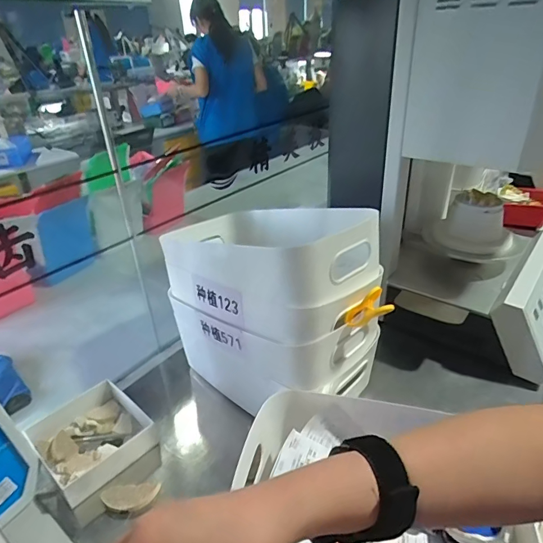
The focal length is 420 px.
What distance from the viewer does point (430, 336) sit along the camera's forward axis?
2.441 feet

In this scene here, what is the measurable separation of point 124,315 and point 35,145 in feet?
6.60

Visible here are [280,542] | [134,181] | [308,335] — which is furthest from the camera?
[134,181]

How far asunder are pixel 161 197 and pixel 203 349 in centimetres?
60.3

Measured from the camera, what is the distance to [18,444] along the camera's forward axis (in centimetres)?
52.7

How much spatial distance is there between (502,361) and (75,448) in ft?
2.16

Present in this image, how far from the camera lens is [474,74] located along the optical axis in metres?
0.53

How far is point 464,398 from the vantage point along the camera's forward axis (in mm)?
667

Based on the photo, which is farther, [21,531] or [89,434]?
[89,434]

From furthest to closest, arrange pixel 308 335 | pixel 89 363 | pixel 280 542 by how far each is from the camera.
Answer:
pixel 89 363
pixel 308 335
pixel 280 542

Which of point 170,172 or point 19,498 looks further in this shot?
point 170,172

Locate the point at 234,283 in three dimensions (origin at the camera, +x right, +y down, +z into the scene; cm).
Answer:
(-4.7, 1.5, 53.0)

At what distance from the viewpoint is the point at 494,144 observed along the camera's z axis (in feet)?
2.67

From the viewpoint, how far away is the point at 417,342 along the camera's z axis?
757 millimetres

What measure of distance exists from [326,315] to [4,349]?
704 millimetres

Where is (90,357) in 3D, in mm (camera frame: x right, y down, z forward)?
(-326, 155, 755)

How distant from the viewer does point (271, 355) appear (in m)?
0.52

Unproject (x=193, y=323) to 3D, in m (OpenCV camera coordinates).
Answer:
(-0.115, 0.077, 0.622)

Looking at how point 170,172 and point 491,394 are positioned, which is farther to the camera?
point 170,172

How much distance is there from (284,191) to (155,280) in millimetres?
592

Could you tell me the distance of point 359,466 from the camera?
0.26m

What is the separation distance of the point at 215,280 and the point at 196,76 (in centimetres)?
211.4

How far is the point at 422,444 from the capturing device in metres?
0.27
